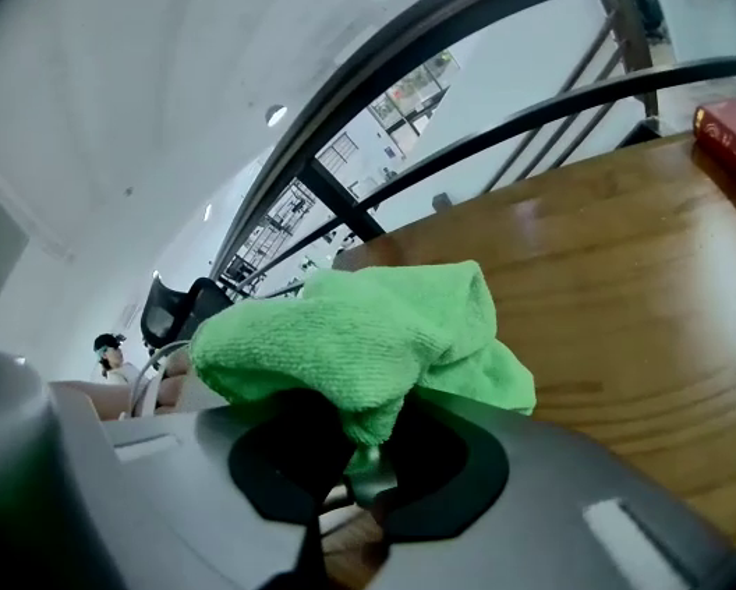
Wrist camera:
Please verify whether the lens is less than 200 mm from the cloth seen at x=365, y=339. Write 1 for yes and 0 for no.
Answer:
1
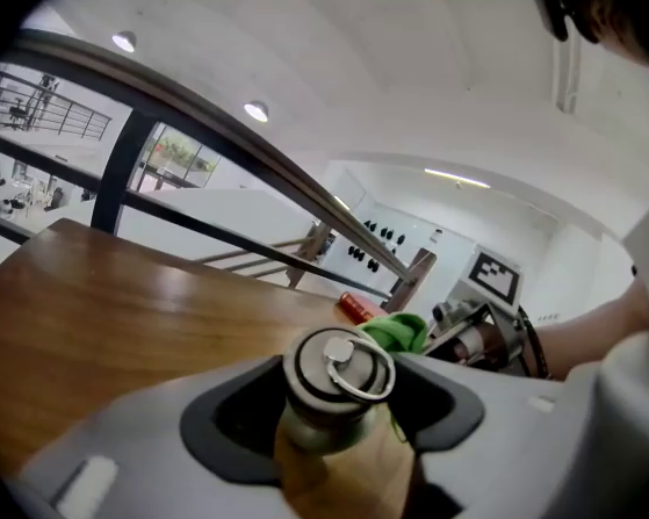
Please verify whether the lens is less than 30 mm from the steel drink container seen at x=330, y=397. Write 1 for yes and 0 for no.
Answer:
0
